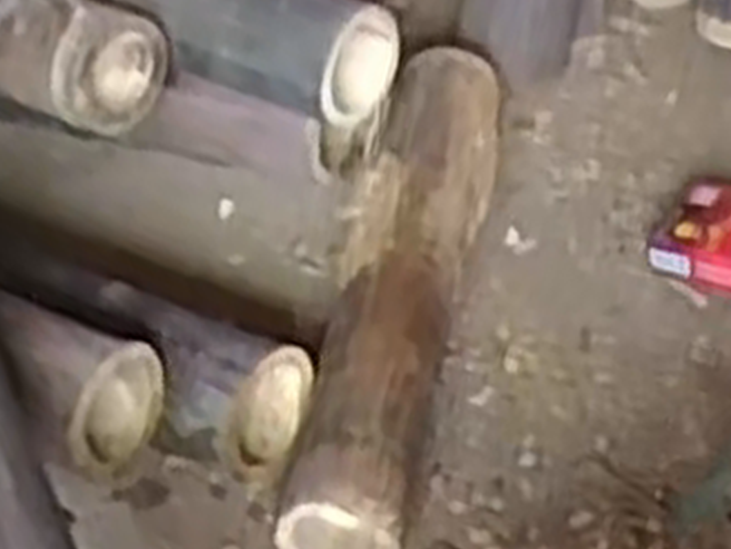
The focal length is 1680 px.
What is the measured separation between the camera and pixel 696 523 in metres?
0.764

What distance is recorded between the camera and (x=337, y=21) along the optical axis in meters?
0.864

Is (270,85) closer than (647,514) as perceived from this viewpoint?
No

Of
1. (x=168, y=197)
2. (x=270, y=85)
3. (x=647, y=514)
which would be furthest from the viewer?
(x=168, y=197)

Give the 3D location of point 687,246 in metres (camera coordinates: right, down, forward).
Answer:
(0.169, -0.015, 0.877)

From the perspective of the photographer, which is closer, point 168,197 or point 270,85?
point 270,85

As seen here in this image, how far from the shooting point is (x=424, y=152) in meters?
0.893

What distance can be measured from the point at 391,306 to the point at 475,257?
10.8 centimetres

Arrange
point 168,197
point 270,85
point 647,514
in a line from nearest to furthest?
1. point 647,514
2. point 270,85
3. point 168,197

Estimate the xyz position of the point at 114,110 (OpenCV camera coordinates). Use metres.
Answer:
(-0.135, -0.088, 0.912)

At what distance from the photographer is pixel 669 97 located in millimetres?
1010

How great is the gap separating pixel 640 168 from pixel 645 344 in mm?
143

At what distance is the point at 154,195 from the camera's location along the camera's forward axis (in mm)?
981

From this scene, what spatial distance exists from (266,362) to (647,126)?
323 millimetres

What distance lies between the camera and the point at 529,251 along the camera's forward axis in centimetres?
92.0

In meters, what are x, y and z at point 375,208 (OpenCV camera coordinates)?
(0.005, -0.034, 0.868)

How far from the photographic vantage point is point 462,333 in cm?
87.5

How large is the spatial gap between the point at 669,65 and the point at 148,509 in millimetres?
442

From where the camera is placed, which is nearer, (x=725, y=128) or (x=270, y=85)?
(x=270, y=85)

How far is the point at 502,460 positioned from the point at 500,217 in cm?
17.7

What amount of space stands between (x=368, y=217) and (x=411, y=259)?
0.044m

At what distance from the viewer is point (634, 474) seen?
0.790 meters

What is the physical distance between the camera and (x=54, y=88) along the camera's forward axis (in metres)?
0.882
